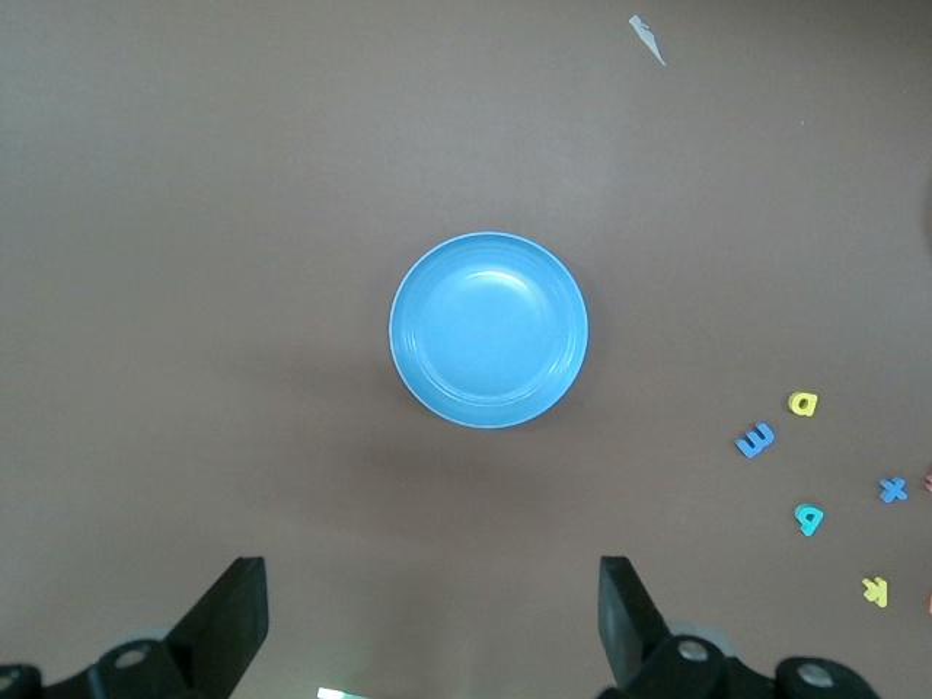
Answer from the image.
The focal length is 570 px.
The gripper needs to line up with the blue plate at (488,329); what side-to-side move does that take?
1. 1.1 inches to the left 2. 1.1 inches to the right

2

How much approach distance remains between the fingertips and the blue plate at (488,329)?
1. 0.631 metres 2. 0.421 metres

2

